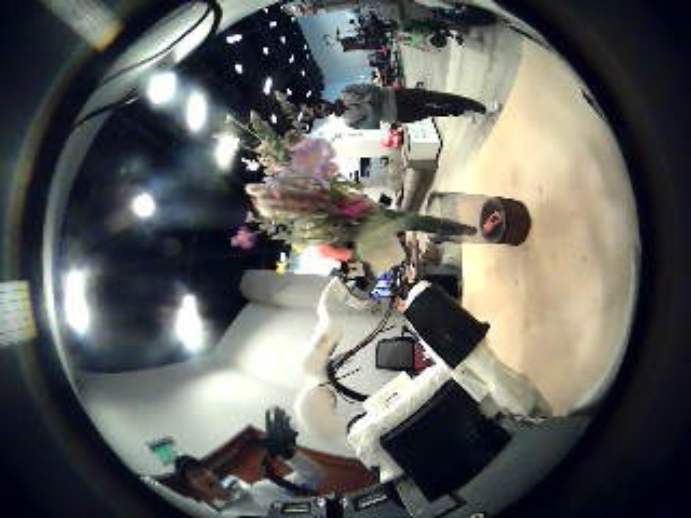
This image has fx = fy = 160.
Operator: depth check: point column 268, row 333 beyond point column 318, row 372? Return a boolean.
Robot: true
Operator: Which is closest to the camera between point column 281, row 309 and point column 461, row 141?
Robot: Measured from the camera, the closer of point column 281, row 309 and point column 461, row 141 is point column 461, row 141.
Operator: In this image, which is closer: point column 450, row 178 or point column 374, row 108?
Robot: Measured from the camera, the closer of point column 450, row 178 and point column 374, row 108 is point column 374, row 108.
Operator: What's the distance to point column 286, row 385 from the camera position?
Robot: The range from the camera to point column 286, row 385 is 1.55 meters.
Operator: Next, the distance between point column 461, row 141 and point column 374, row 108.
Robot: A string stretched from point column 461, row 141 to point column 374, row 108 would measure 1.27 meters.
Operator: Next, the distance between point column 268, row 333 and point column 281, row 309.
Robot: As the crow flies, point column 268, row 333 to point column 281, row 309 is 0.59 meters.
